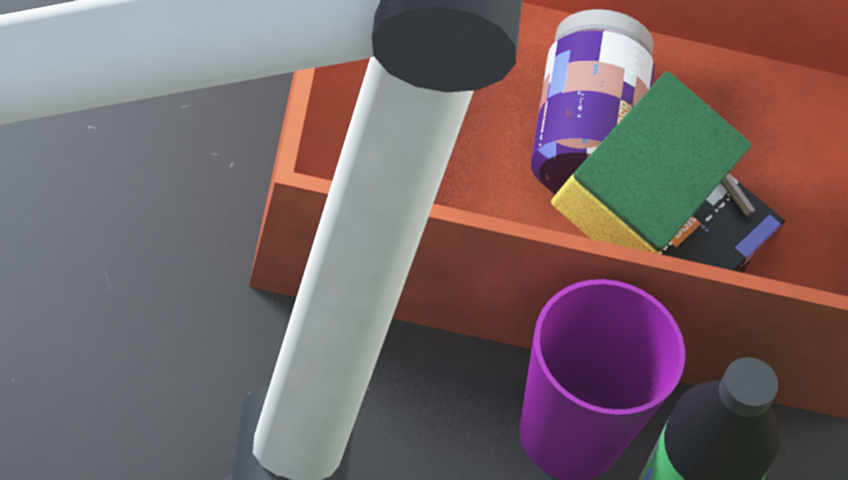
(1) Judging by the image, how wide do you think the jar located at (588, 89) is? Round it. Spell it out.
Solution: six centimetres
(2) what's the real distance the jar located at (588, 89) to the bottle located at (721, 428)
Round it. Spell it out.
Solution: twenty-nine centimetres
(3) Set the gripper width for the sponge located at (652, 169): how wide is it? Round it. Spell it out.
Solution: seven centimetres
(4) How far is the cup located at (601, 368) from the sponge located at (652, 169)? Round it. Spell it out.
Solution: twelve centimetres
